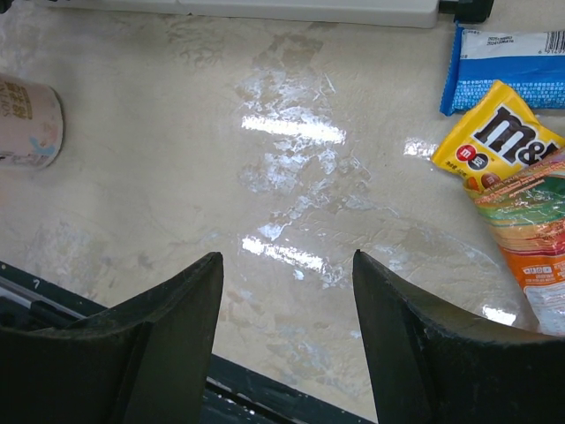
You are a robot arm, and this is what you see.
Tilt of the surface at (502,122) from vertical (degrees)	80
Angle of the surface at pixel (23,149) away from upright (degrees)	2
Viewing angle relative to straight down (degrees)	23
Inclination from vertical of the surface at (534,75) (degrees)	79
